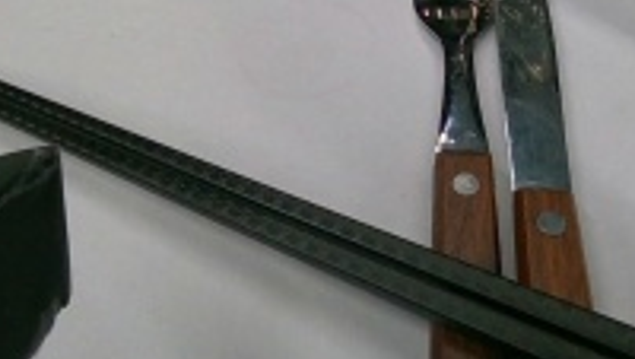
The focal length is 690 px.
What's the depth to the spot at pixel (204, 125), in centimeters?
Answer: 18.1 cm
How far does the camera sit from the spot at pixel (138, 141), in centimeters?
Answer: 17.0 cm
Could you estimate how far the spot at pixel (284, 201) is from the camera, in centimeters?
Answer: 15.2 cm
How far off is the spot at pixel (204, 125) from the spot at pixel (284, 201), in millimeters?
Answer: 41 mm
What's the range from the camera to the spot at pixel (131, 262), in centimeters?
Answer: 16.0 cm
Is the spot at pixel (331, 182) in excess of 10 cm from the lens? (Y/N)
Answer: Y
